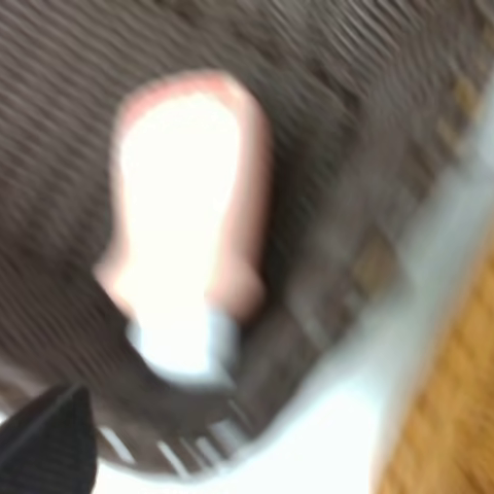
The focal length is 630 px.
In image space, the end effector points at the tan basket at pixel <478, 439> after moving down.
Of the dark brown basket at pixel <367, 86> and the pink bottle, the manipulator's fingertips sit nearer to the pink bottle.
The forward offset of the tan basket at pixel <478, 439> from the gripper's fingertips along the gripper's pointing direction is 94 mm.
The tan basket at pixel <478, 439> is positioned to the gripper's right.
